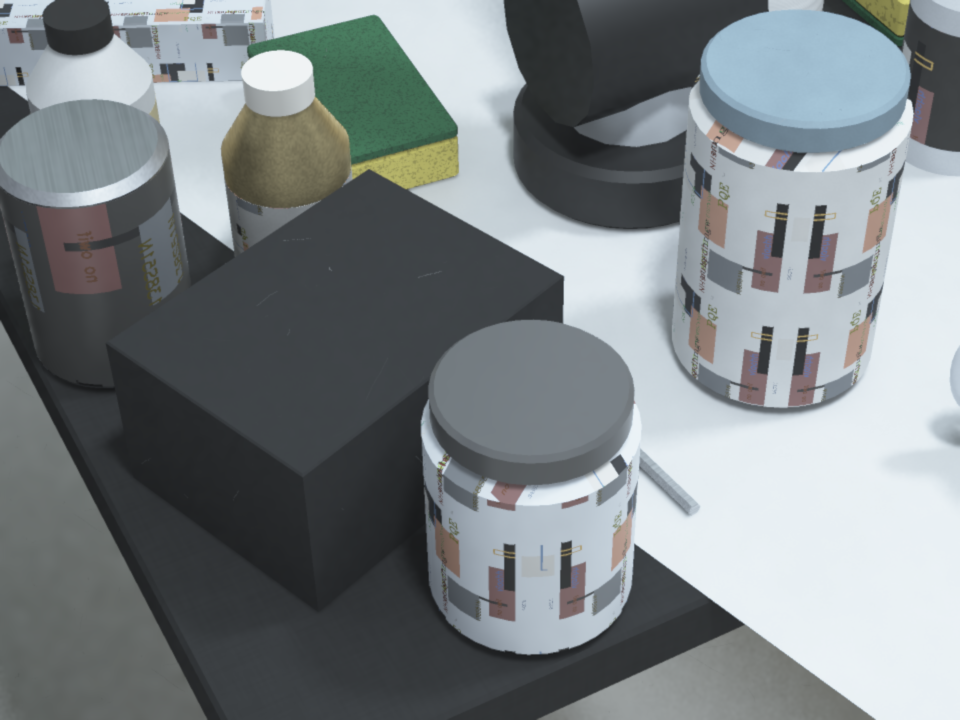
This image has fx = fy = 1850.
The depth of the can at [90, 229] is 760 mm.
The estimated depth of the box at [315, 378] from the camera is 714 mm.
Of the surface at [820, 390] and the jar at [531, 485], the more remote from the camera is the surface at [820, 390].
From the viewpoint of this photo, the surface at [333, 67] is 954 mm away.
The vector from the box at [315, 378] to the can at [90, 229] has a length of 123 mm.
